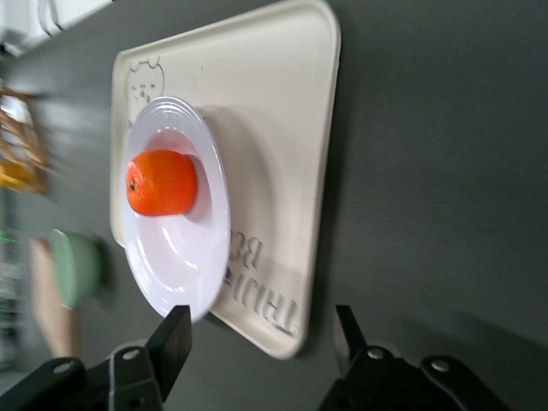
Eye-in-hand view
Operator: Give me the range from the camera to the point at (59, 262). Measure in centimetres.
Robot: 61.6
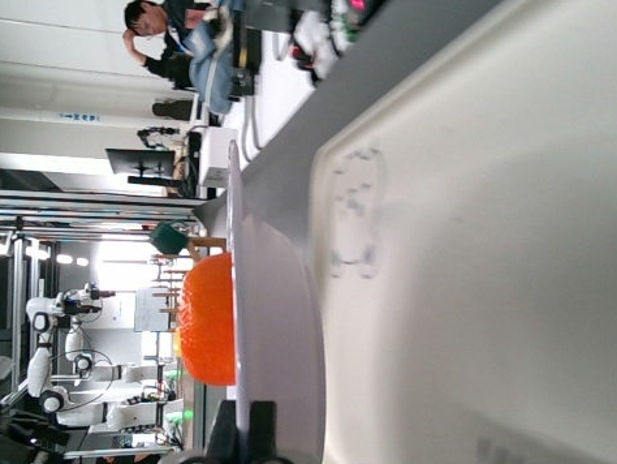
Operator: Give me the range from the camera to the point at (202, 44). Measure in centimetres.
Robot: 113.7
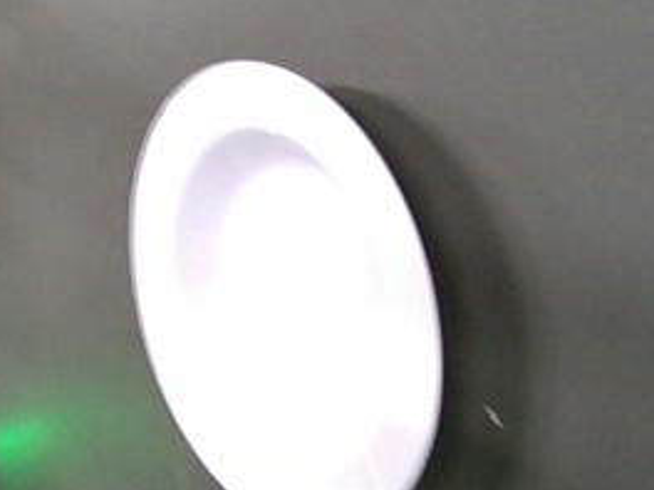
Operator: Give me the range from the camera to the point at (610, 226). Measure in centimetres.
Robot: 33.3
